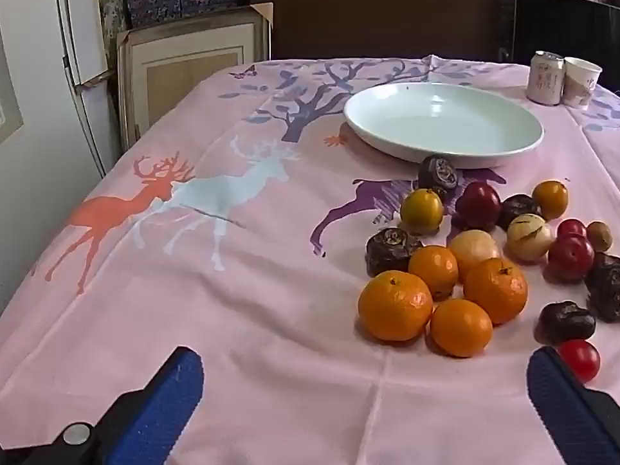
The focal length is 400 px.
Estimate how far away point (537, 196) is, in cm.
35.5
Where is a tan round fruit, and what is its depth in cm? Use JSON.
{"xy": [528, 237], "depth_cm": 30.2}
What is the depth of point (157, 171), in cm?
43.0
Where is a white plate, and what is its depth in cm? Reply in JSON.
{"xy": [471, 126], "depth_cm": 52.4}
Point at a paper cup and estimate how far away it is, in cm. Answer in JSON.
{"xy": [582, 74], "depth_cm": 57.7}
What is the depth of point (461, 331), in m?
0.24
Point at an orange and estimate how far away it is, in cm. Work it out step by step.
Position in the image: (396, 303)
Edges: (357, 306), (431, 306)
Apparent size = 431 − 357 = 74 px
True size ≈ 4.7 cm
Distance = focal length × true size / apparent size = 400 × 4.7 / 74 = 25.4 cm
